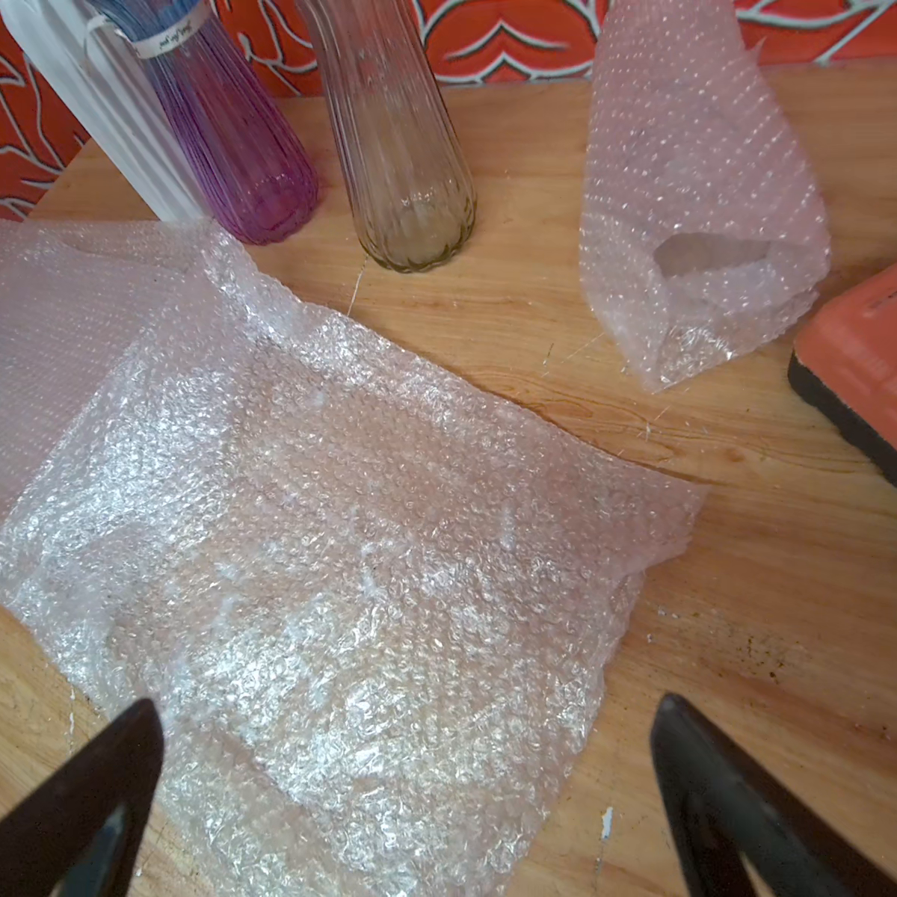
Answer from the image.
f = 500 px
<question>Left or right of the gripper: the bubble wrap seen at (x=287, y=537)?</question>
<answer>left</answer>
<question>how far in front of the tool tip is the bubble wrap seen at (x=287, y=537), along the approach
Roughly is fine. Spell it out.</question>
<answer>twenty-two centimetres</answer>
